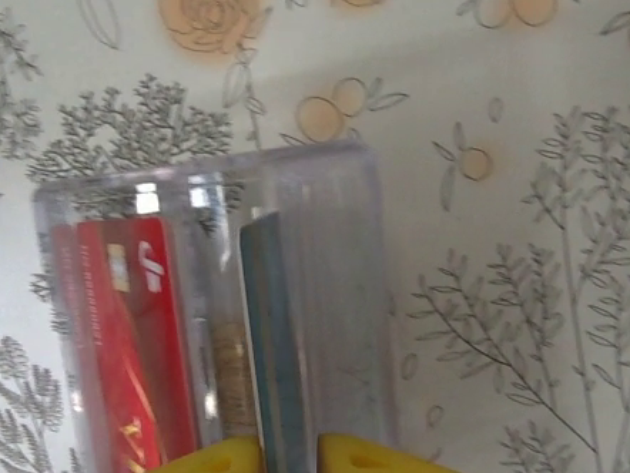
Seen from the camera, the point at (x=148, y=430) lies at a depth of 0.130 meters.
The image puts the point at (x=456, y=366) at a depth of 0.153 meters.
The distance from the camera to the tray seen at (x=322, y=212) is 0.146 meters.
